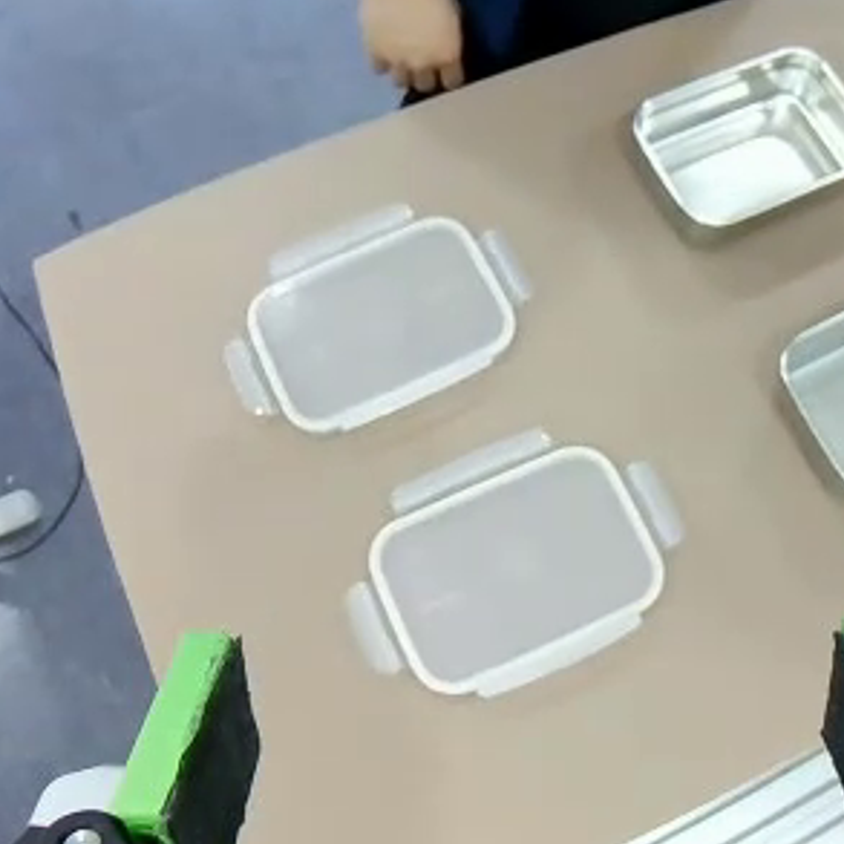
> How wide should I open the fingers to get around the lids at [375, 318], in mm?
The physical width of the lids at [375, 318] comes out to 199 mm.
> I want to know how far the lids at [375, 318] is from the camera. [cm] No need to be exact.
Seen from the camera, the lids at [375, 318] lies at a depth of 78 cm.
